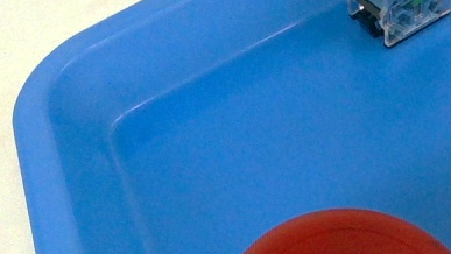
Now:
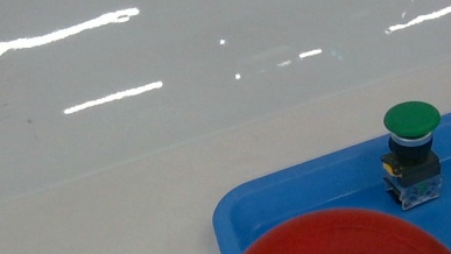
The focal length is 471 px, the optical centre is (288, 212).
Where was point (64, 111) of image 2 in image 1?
out of view
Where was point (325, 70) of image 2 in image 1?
out of view
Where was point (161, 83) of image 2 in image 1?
out of view
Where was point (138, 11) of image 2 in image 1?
out of view
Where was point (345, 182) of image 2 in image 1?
[272, 9]
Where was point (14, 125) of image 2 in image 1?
out of view
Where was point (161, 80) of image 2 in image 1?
out of view
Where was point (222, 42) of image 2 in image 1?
out of view
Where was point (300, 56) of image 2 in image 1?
out of view
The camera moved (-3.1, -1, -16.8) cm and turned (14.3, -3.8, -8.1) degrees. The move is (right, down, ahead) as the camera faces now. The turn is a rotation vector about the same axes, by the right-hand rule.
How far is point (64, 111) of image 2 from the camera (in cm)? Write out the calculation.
Match in image 1: out of view, so can't triangulate
Estimated depth ≈ 47.5 cm
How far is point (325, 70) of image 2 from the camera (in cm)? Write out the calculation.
Match in image 1: out of view, so can't triangulate
Estimated depth ≈ 51.4 cm
